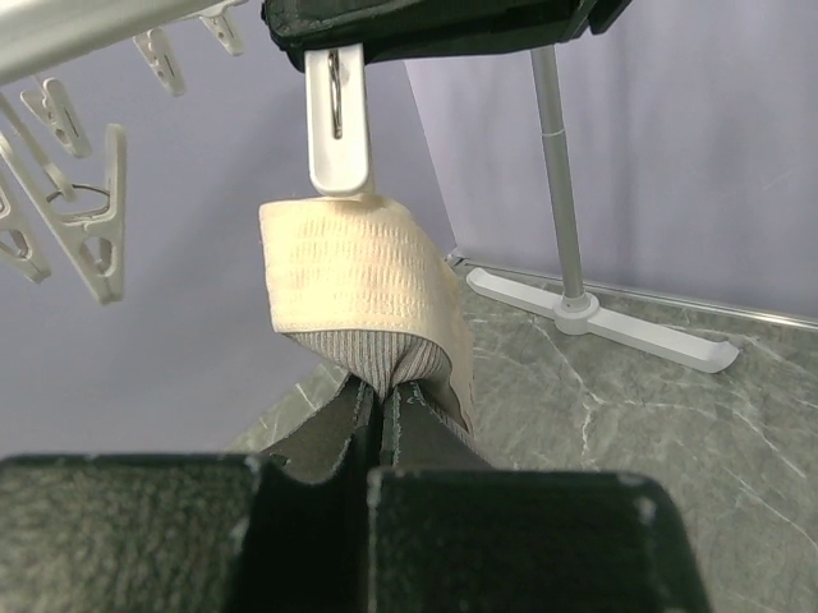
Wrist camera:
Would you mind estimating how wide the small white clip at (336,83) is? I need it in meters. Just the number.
0.015
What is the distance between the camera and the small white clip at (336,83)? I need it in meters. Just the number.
0.126
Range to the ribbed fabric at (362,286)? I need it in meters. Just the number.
0.123
